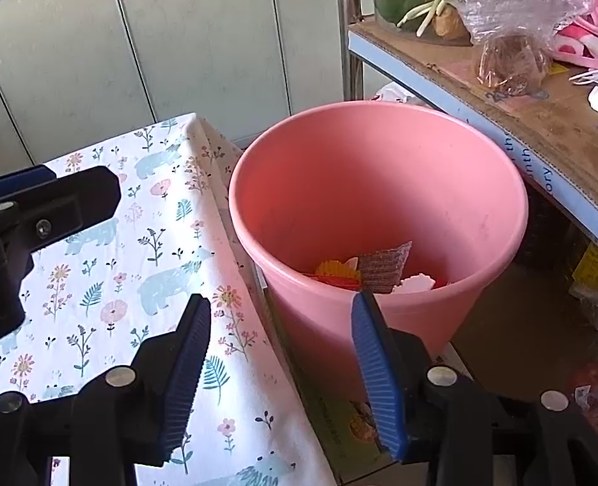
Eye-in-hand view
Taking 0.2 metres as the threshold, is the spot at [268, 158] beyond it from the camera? Yes.
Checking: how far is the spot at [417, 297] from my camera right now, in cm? Maybe 20.8 centimetres.
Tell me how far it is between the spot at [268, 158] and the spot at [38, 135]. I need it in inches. 36.4 inches
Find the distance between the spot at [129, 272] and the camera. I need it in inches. 11.5 inches or so.
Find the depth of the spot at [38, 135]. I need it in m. Roughly 0.896 metres from the viewpoint.
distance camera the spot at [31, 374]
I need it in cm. About 23.0 centimetres.
